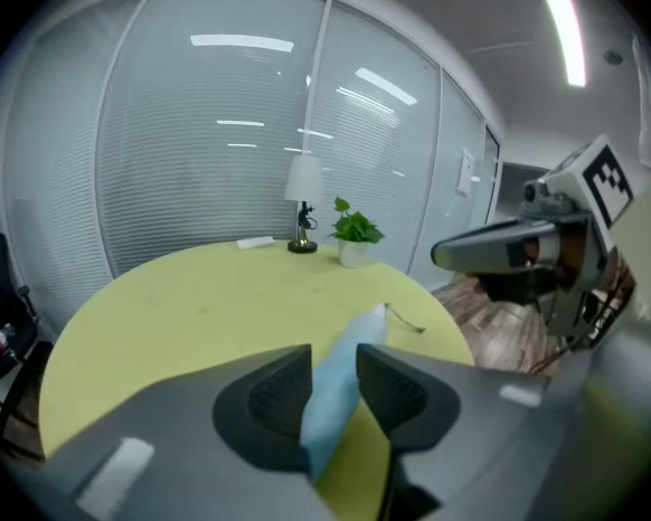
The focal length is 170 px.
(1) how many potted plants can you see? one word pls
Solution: One
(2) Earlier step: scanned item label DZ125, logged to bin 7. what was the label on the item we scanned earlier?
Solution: DZ125
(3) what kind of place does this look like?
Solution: an office with glass partitions
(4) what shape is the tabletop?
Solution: The tabletop is rounded.
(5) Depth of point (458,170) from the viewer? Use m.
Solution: 1.352 m
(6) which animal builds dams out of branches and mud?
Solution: a beaver
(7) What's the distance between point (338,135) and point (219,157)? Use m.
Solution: 0.628 m
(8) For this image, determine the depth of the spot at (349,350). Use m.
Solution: 0.197 m
